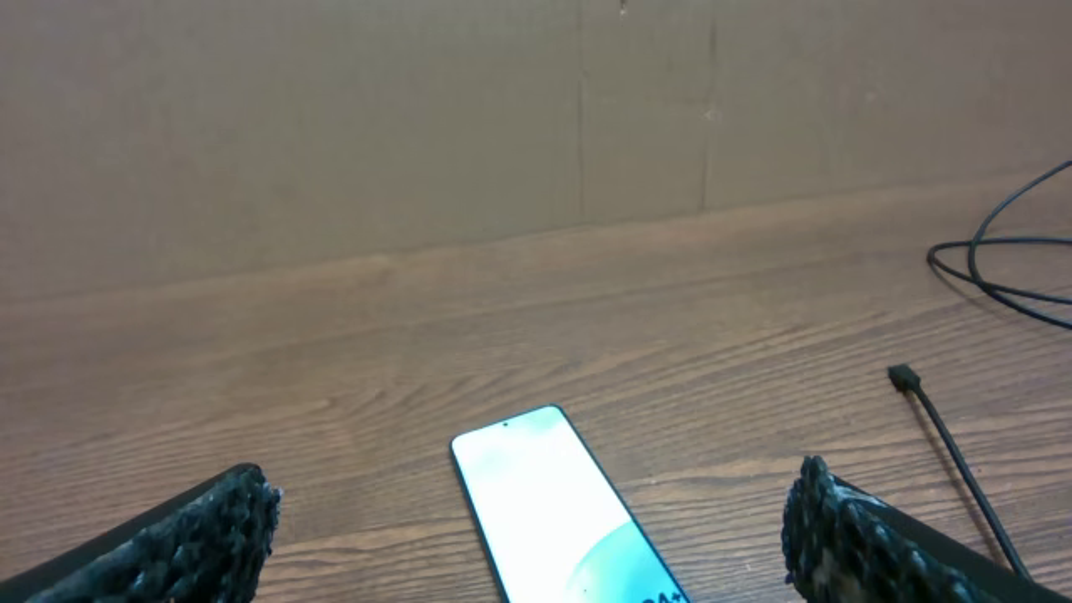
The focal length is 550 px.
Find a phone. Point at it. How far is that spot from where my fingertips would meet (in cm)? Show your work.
Where the fingertips would meet: pixel (532, 495), depth ≈ 9.5 cm
Phone: pixel (566, 545), depth ≈ 26.7 cm
Ahead = object depth - fingertip depth = 26.7 - 9.5 = 17.2 cm
Right of the fingertips ≈ 1.5 cm
Down from the fingertips ≈ 8.6 cm
Straight-line distance = √(ahead² + right² + down²) = √(17.2² + 1.5² + 8.6²) = 19.3 cm
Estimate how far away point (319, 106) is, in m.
0.538
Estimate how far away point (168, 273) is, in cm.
58.9
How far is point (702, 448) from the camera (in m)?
0.327
